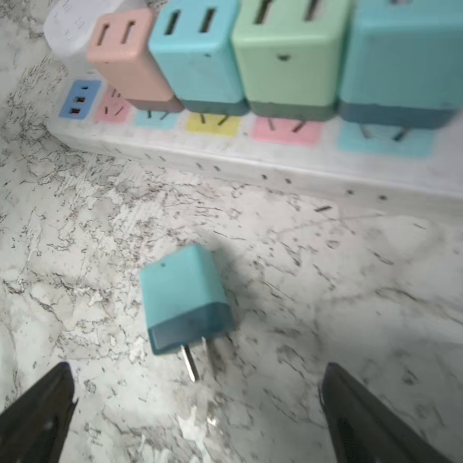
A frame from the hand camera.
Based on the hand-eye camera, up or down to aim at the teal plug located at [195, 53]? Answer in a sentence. Going by the hand-eye camera, the hand must shift toward the teal plug located at [195, 53] up.
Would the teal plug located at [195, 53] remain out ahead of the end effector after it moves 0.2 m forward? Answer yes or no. No.
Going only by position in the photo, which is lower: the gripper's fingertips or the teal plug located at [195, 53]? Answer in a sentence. The gripper's fingertips are lower in the photo.
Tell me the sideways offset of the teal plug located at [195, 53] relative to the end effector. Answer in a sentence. Taken left-right from the claw, the teal plug located at [195, 53] is located 0.004 m left.
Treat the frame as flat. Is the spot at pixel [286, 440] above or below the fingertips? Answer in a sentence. The spot at pixel [286, 440] appears below the fingertips in the frame.
